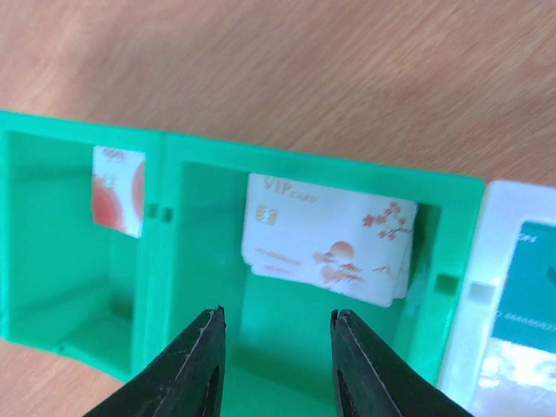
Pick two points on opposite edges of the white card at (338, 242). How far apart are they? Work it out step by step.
True span ≈ 9.0 cm
Edge pixels: (244, 226), (410, 256)
Span in the image = √((410 - 244)² + (256 - 226)²) = 169 px
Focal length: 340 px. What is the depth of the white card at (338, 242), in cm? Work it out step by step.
Distance from the camera = focal length · true span / span in the image = 340 · 9.0 / 169 = 18.1 cm
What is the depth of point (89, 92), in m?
0.26
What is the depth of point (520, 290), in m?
0.15
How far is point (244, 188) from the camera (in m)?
0.19
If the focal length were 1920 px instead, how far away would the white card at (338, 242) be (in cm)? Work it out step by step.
Distance from the camera = focal length · true span / span in the image = 1920 · 9.0 / 169 = 102.2 cm
